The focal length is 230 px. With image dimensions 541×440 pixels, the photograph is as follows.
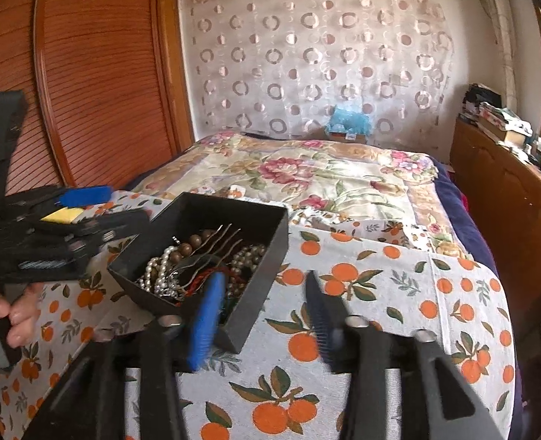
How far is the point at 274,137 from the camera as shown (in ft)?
6.781

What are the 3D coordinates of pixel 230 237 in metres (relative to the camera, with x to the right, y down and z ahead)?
(-0.039, 0.017, 0.224)

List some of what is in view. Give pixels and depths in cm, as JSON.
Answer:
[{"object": "floral quilt", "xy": [321, 175], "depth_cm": 99.9}, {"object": "box", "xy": [264, 264], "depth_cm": 17.4}, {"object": "cloth", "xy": [378, 290], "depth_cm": 20.2}]

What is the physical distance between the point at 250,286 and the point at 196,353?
0.095 meters

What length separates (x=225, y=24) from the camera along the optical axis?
4.849 feet

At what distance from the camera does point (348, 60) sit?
147.0cm

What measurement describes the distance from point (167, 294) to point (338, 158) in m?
1.122

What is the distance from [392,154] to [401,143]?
0.756 metres

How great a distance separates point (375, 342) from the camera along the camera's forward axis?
0.217 feet

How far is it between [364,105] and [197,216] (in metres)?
1.910

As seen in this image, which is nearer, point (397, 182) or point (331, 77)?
point (397, 182)

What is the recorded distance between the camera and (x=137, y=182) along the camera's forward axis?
3.029 feet

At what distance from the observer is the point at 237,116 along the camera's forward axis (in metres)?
2.031

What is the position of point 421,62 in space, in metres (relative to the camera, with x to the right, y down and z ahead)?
(1.204, -1.232, 1.220)

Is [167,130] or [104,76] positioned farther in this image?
[167,130]

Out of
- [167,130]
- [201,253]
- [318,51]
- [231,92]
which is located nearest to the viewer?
[201,253]

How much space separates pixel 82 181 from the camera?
72.4 cm

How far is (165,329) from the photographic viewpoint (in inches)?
2.57
